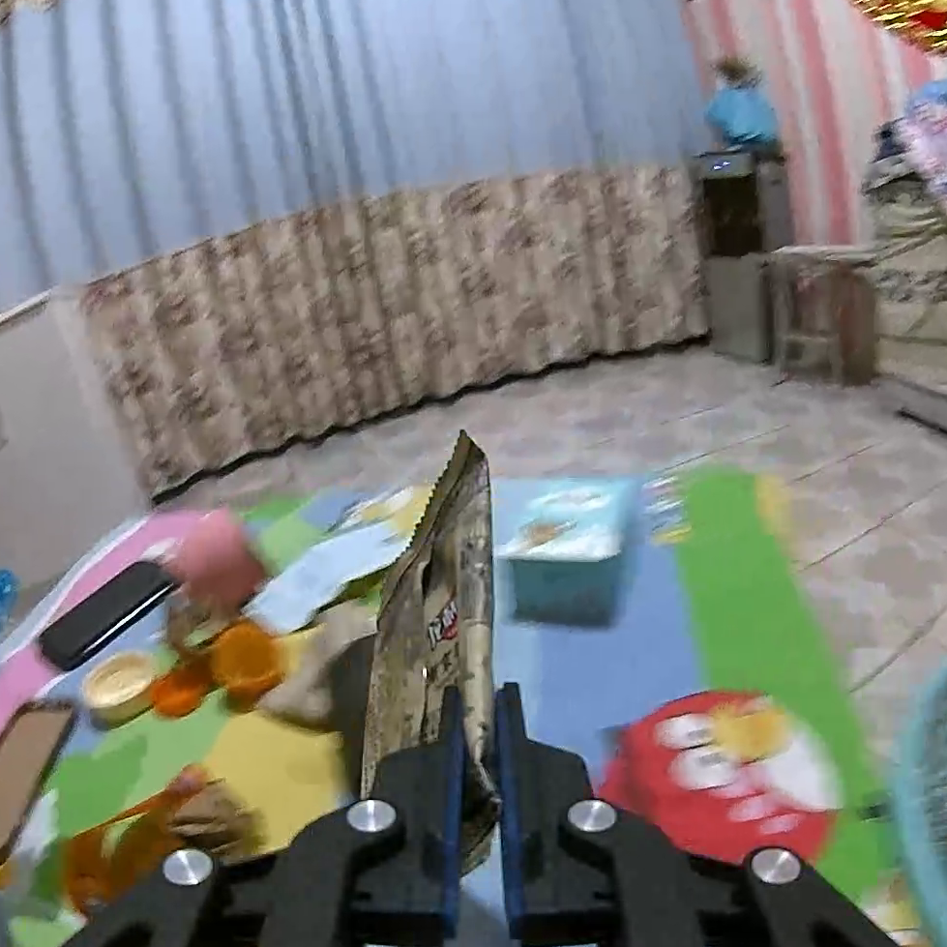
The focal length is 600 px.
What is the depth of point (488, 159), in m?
2.177
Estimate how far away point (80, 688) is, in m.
0.384
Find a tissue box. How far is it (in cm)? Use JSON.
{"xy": [563, 558], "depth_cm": 36.1}
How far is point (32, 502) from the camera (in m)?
1.479
